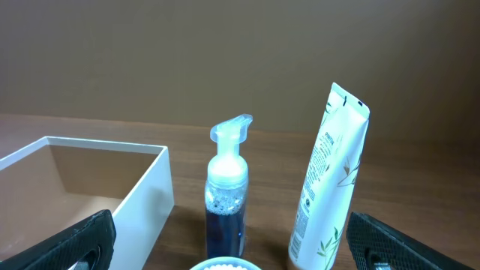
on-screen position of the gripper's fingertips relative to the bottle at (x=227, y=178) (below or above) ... below
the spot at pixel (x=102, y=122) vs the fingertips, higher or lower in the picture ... higher
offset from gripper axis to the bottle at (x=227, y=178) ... left by 1.1 cm, down by 6.9 cm
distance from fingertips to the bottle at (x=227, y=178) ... 14.7 cm
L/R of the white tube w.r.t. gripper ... right
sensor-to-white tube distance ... 21.4 cm
